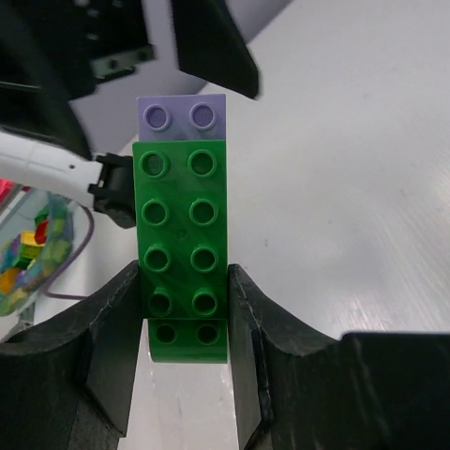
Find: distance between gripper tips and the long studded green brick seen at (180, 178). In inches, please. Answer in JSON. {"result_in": 1.7}
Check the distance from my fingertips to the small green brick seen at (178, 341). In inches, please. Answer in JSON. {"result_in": 1.1}
